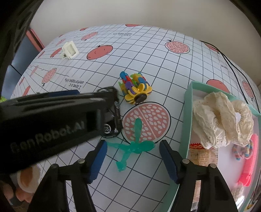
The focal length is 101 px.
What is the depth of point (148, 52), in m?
0.190
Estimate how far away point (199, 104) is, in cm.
11.1
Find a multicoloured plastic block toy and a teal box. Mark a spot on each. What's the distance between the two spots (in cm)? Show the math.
Multicoloured plastic block toy: pixel (134, 88), depth: about 11.5 cm
Teal box: pixel (186, 117), depth: about 11.9 cm
Difference in the image plane: about 7.6 cm
Depth difference = 11.9 - 11.5 = 0.4 cm
Straight-line distance = sqrt(difference in the image plane^2 + depth difference^2) = sqrt(7.6^2 + 0.4^2) = 7.6 cm
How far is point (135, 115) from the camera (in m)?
0.142
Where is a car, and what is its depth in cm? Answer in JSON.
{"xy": [110, 127], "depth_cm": 11.5}
